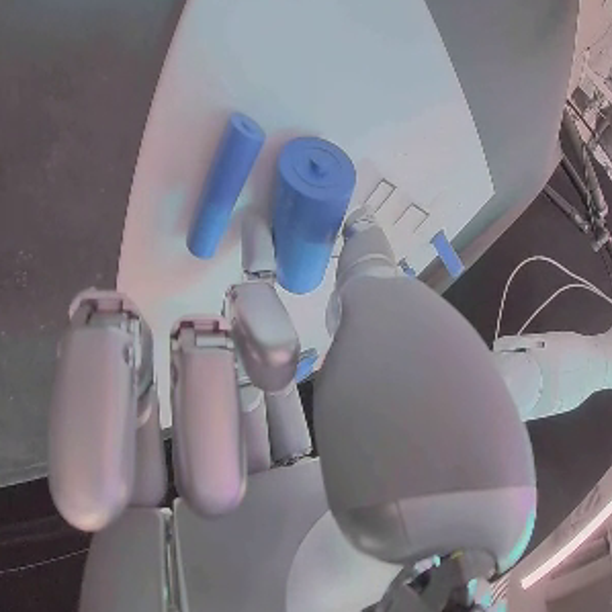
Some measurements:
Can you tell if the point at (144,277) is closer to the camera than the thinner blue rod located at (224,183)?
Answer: No.
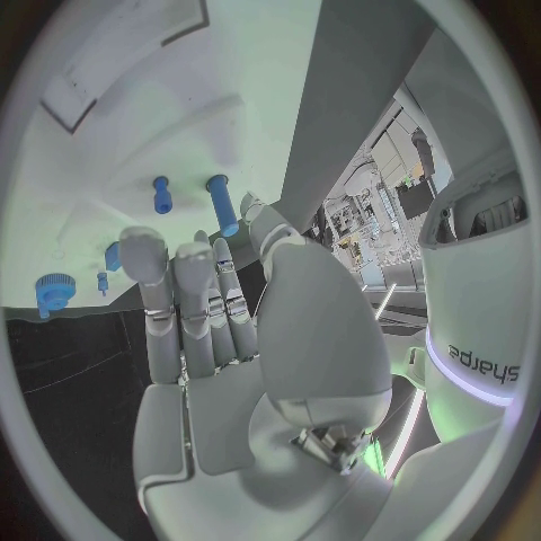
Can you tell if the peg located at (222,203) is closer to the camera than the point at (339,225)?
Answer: Yes.
